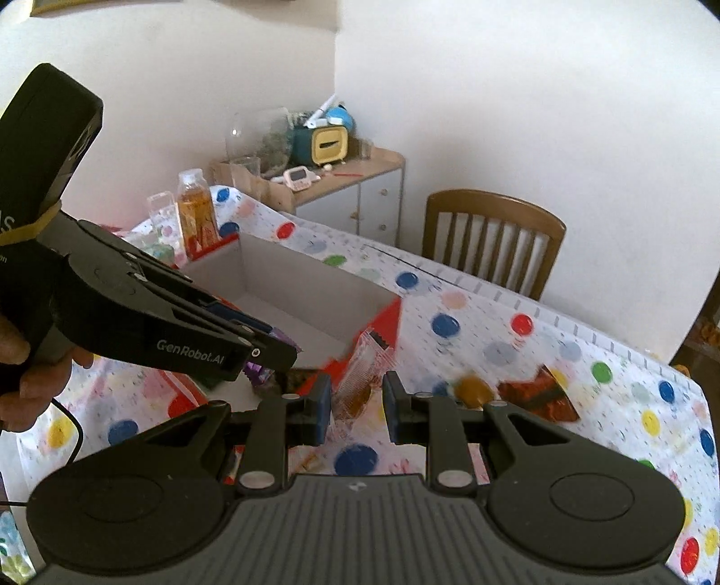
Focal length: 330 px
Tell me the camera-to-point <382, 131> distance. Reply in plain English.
Looks like 1.151 m.
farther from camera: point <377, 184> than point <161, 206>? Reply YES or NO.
YES
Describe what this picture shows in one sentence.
A black gripper holds a clear crumpled packet over a table with a colorful polka-dot cloth, where an open box and a few other items sit, while a hand holds another black device at the left.
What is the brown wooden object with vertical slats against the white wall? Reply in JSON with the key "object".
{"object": "chair"}
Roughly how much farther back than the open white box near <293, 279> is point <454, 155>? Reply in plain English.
Point <454, 155> is 0.608 m farther back.
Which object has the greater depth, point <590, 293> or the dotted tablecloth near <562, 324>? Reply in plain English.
Point <590, 293>, I'd say.
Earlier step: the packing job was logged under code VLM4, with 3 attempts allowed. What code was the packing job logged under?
VLM4
